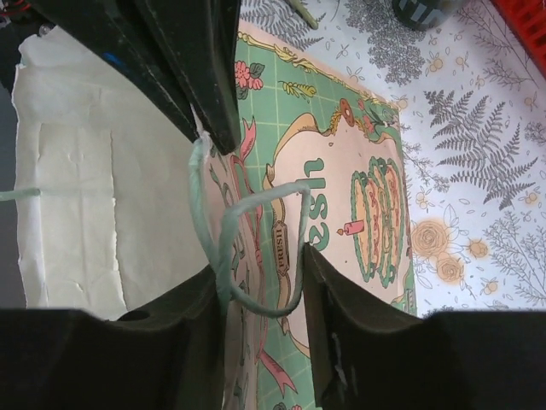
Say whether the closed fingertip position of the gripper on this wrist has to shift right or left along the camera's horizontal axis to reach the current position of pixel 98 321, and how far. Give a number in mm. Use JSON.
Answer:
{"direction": "left", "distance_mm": 17}

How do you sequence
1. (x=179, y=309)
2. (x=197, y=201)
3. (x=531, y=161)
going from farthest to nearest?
(x=531, y=161) → (x=197, y=201) → (x=179, y=309)

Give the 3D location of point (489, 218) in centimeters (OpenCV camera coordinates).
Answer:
(24.1, 1.1, 37.1)

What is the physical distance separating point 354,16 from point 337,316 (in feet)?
1.29

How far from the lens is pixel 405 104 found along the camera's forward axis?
373 mm

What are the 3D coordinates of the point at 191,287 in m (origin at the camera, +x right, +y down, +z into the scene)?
(-0.023, 0.022, 0.094)

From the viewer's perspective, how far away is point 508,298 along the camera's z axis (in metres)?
0.37

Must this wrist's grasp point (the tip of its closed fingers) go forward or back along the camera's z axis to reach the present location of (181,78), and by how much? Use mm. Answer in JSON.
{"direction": "back", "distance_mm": 60}

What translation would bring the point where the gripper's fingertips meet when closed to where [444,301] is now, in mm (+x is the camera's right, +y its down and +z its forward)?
(193, 85, 223)

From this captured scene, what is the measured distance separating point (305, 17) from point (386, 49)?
0.10m

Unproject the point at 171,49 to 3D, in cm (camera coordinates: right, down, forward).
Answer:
(-2.5, -3.9, 8.1)

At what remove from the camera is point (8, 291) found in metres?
0.37

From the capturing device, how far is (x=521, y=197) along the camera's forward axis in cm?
37.0

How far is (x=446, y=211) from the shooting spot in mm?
372

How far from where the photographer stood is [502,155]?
1.215ft

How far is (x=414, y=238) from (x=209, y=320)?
0.35 m

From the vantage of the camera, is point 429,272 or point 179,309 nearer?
point 179,309

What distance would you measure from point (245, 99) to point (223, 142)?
0.06 metres

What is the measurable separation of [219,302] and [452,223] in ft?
1.18

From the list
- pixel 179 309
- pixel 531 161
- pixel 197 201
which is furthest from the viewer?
pixel 531 161

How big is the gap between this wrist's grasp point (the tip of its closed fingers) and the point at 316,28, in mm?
318

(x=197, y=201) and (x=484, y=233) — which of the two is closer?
(x=197, y=201)

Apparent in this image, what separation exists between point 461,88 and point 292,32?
20.0 cm

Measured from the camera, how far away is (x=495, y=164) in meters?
0.37

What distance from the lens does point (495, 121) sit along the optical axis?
0.37m

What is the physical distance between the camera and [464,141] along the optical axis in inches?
14.62

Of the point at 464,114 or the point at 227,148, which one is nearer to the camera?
the point at 227,148
